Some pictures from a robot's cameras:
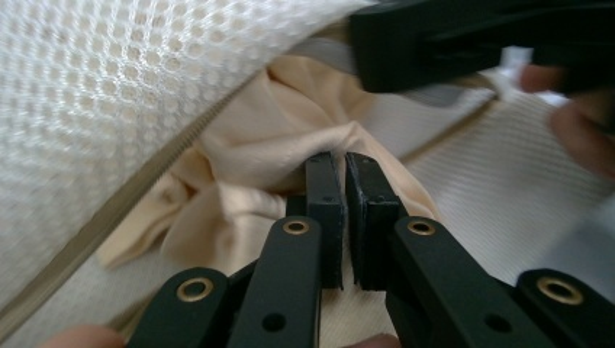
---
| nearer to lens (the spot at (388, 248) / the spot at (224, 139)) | The spot at (388, 248). |
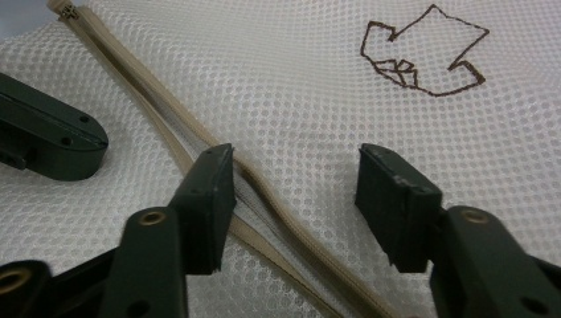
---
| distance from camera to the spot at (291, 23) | 0.161 meters. |
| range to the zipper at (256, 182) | 0.095 meters. |
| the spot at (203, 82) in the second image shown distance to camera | 0.113 meters. |
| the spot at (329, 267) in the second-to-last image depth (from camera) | 0.084 meters. |
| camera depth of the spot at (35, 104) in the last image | 0.102 meters. |
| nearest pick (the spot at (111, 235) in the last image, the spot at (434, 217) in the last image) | The spot at (434, 217) in the last image. |
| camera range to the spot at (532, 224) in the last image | 0.101 meters. |
